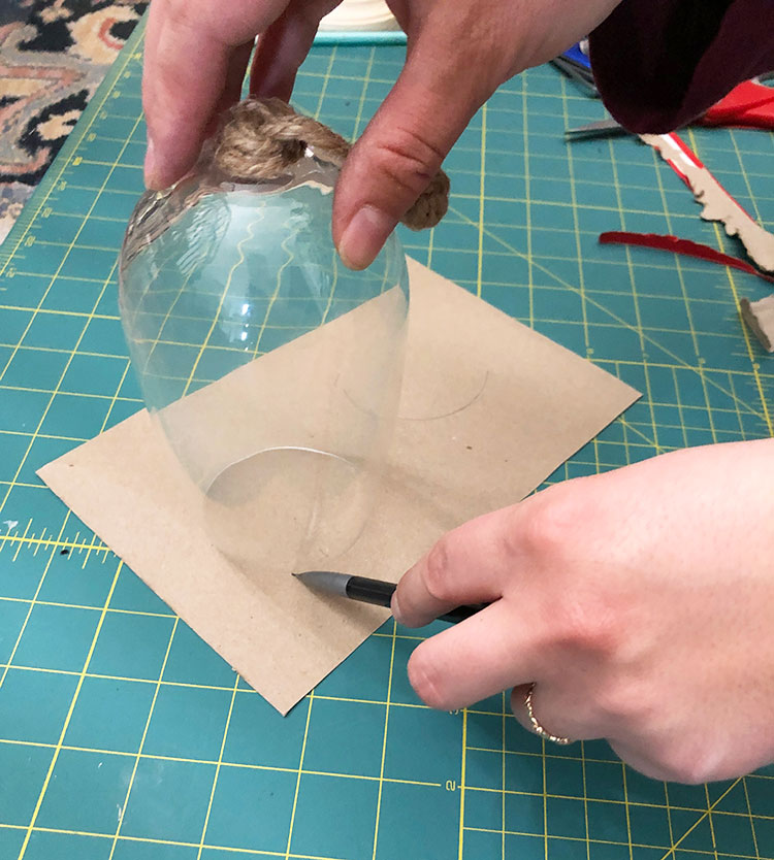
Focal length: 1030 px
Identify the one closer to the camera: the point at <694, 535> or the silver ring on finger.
The point at <694, 535>.
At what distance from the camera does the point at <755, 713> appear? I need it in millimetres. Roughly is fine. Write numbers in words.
Two hundred twenty-seven millimetres.
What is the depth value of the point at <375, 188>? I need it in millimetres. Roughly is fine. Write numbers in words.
Two hundred sixty-five millimetres.
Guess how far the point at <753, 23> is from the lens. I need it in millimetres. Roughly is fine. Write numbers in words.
Three hundred seventy-six millimetres.
